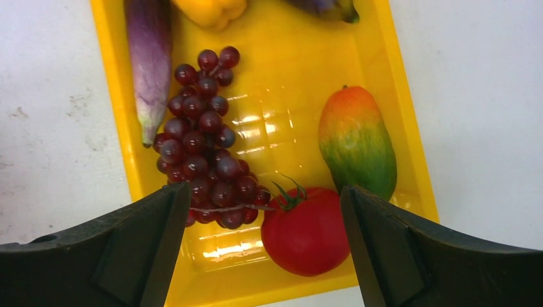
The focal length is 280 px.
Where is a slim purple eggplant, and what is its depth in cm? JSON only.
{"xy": [153, 43], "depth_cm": 24.5}
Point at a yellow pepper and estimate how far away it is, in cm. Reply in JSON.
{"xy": [210, 13], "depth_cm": 24.2}
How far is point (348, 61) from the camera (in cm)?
28.7
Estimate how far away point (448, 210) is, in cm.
28.6
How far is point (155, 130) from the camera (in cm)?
24.7
